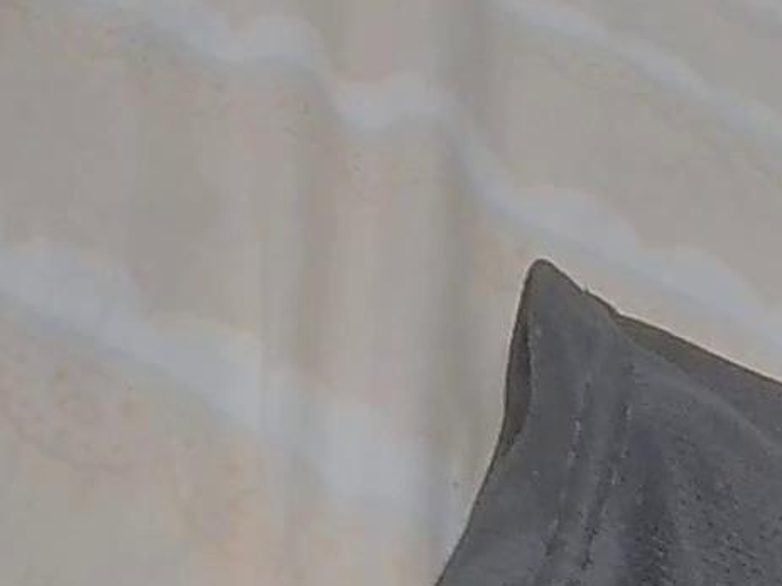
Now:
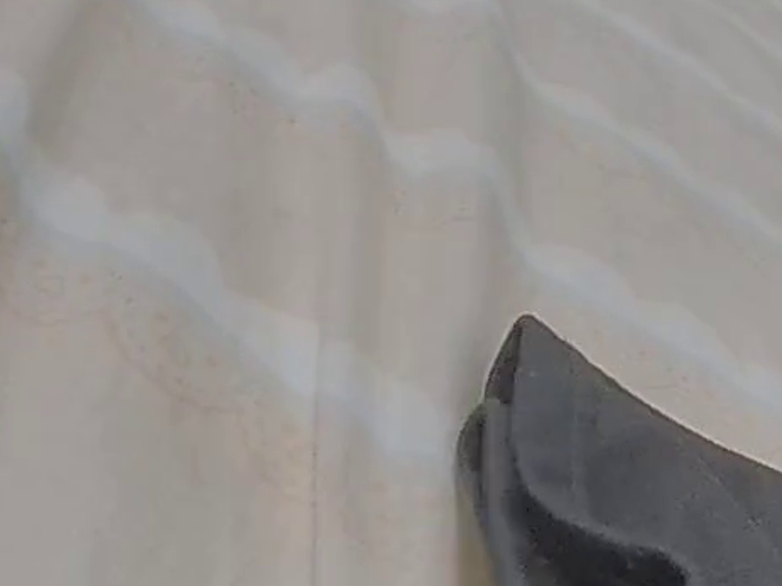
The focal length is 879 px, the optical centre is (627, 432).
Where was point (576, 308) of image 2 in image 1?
[582, 258]
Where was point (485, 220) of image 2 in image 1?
[452, 176]
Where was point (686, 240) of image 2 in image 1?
[698, 169]
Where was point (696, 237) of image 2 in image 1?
[710, 163]
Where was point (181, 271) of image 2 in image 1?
[85, 292]
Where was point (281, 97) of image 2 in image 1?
[201, 60]
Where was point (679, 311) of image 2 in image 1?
[696, 257]
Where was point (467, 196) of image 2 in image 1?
[428, 149]
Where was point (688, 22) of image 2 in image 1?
out of view
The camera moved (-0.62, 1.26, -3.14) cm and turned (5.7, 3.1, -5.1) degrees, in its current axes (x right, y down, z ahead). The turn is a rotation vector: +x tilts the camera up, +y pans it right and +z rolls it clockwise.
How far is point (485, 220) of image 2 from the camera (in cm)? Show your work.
In image 1: (452, 176)
Lens distortion: too large to triangulate
Estimated depth ≈ 19.5 cm
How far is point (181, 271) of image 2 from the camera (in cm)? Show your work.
In image 1: (85, 292)
Lens distortion: too large to triangulate
Estimated depth ≈ 15.0 cm
